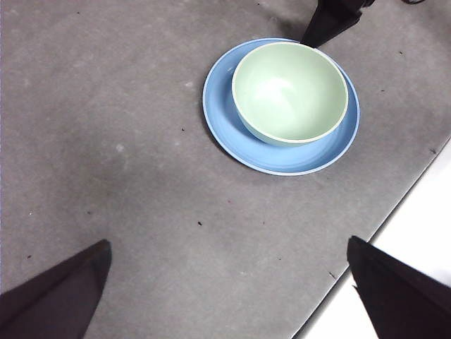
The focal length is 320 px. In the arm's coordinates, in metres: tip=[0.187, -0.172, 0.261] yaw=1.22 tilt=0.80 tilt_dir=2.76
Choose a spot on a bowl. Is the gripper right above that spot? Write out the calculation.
Bowl: pixel (289, 92)
Going straight down, the gripper lands at: (225, 294)
Error right in the picture ≈ 0.084 m
Error up in the picture ≈ 0.248 m
Picture right, in the arm's axes = (cos(yaw), sin(yaw)) = (cos(1.22), sin(1.22)) = (0.344, 0.939)
Picture up, in the arm's axes = (-sin(yaw), cos(yaw)) = (-0.939, 0.344)
Move = error right * picture right + error up * picture up = 0.084 * (0.344, 0.939) + 0.248 * (-0.939, 0.344) = (-0.204, 0.164) m
New position = tip + move = (0.187, -0.172) + (-0.204, 0.164) = (-0.017, -0.008) m
Length of the move = sqrt((-0.204)^2 + 0.164^2) = 0.262 m
Lined up (within 0.02 m)? 0.262 >= 0.02, so no
